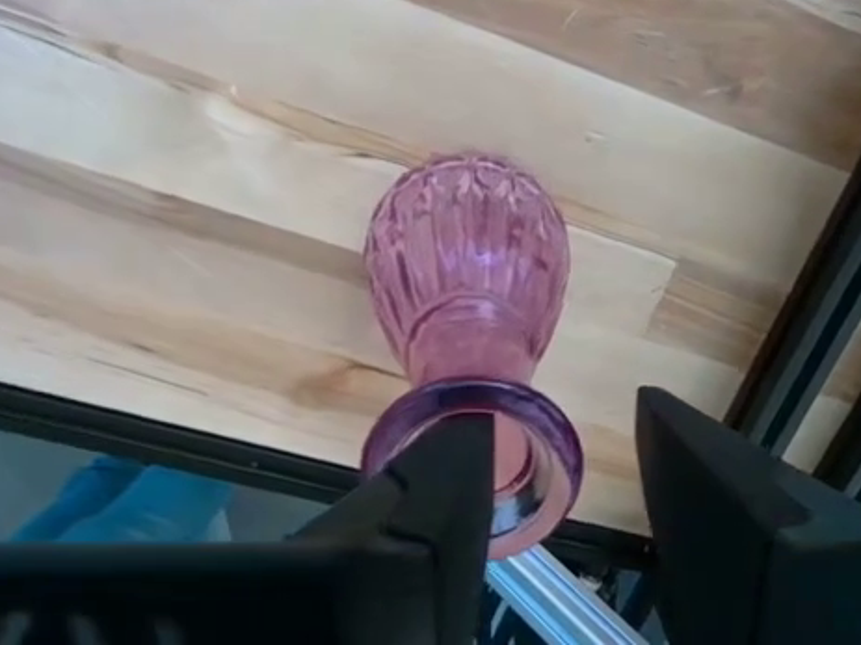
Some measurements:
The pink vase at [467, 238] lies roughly 7 centimetres from the fingertips.
